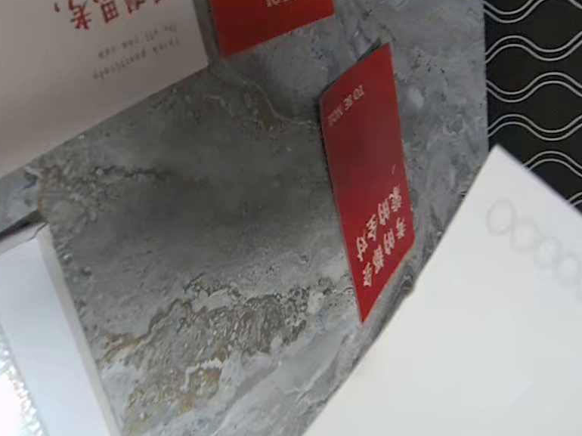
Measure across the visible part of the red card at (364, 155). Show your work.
Physical size ≈ 13.9 cm
Endpoints: (353, 66), (382, 289)
Size in pixels = √((382 - 353)² + (289 - 66)²) = 225 px
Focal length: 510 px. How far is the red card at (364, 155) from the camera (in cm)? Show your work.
Depth = focal length × physical size / size in pixels = 510 × 13.9 / 225 = 31.5 cm
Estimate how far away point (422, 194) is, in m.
0.399
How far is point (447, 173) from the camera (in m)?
0.453
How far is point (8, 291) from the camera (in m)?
0.137
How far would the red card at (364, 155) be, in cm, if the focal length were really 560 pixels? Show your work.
Depth = focal length × physical size / size in pixels = 560 × 13.9 / 225 = 34.6 cm
